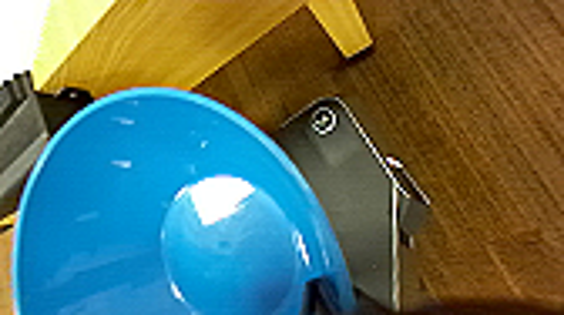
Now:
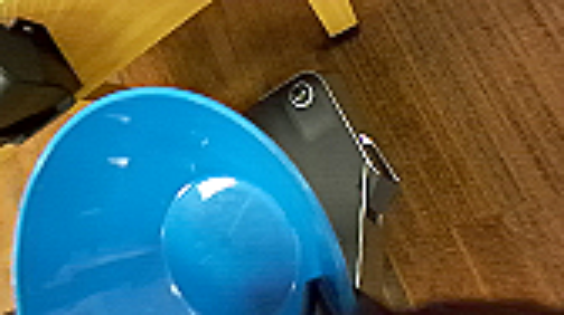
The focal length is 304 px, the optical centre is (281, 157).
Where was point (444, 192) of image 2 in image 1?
[476, 209]
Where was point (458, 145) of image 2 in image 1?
[487, 160]
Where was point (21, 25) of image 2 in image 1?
[68, 92]
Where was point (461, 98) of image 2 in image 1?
[485, 111]
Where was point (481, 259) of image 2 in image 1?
[522, 277]
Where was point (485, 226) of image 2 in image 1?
[523, 242]
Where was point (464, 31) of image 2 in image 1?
[483, 44]
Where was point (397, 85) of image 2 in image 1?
[417, 101]
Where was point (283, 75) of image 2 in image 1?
[301, 99]
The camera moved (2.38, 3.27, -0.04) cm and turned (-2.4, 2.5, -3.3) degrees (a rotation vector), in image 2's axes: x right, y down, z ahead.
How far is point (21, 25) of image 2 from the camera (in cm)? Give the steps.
In image 1: (68, 92)
Lens distortion: small
With the camera's turn undone = (68, 92) rotated by (2.4, -2.5, 3.3) degrees = (50, 63)
Shift in y = 63 - 25 = 38 px
Pixels from centre = 63 - 157 = -94 px
Depth = (focal length * move down - pixels from centre * move ahead) / shift = (304 * 3.27 - (-94) * (-0.04)) / 38 = (994.08 - 3.76) / 38 = 990.32 / 38 = 26.1 cm
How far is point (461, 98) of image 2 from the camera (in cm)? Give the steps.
In image 1: (485, 111)
Lens distortion: small
With the camera's turn undone = (485, 111) rotated by (2.4, -2.5, 3.3) degrees = (470, 111)
Shift in y = 111 - 98 = 13 px
Pixels from centre = 111 - 157 = -46 px
Depth = (focal length * move down - pixels from centre * move ahead) / shift = (304 * 3.27 - (-46) * (-0.04)) / 13 = (994.08 - 1.84) / 13 = 992.24 / 13 = 76.3 cm
